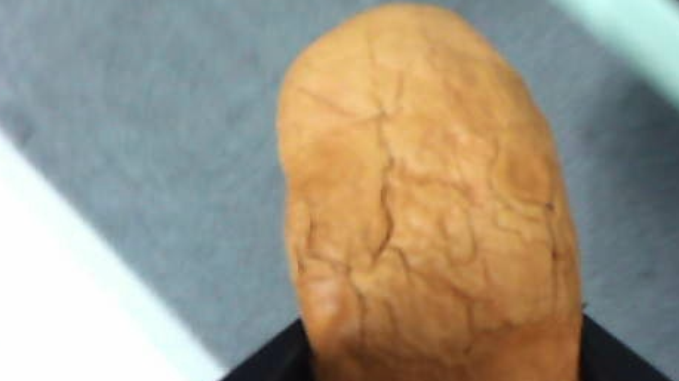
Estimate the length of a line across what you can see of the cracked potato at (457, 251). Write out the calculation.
Real span ~ 4.8 cm
Opposite edges: (295, 288), (572, 225)
Span in pixels = sqrt((572 - 295)**2 + (288 - 225)**2) = 284 px
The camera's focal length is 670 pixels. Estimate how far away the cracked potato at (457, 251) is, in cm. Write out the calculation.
Depth = focal length * real span / span in pixels = 670 * 4.8 / 284 = 11.3 cm
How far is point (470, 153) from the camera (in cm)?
10.8
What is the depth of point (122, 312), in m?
0.303
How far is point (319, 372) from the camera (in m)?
0.107
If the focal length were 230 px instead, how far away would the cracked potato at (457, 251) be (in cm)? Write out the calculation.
Depth = focal length * real span / span in pixels = 230 * 4.8 / 284 = 3.9 cm
